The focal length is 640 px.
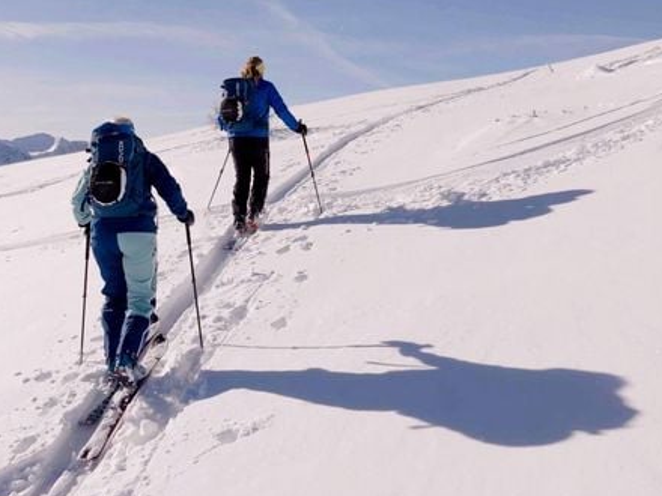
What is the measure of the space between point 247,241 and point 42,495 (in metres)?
5.26

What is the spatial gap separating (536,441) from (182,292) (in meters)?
4.47

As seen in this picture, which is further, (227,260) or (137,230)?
(227,260)

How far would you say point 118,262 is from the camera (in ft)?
17.4

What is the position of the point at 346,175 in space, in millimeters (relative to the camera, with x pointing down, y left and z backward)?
(-1429, -287, -12716)

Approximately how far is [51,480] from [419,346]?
2.84m

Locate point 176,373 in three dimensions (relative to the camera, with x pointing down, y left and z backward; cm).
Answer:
(106, 130, -532)

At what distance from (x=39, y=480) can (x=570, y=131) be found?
11.5 m

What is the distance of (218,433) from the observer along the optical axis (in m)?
4.26

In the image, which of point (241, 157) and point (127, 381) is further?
point (241, 157)

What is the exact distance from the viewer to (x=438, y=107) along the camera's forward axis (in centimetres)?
2084

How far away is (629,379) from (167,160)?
1647 centimetres

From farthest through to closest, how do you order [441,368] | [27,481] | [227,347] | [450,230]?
[450,230]
[227,347]
[441,368]
[27,481]

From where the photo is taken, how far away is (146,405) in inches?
189

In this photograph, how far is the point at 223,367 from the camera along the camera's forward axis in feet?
17.4

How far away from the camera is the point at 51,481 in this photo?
4.08 meters

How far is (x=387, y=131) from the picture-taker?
692 inches

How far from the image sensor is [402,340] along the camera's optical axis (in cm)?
529

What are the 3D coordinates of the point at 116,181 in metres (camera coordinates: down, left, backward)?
(-0.55, 1.74, -5.05)

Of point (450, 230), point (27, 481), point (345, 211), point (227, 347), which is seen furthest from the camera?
point (345, 211)

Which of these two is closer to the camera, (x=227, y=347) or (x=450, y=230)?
(x=227, y=347)

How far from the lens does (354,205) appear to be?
10130 millimetres

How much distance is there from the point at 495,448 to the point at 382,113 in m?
18.8
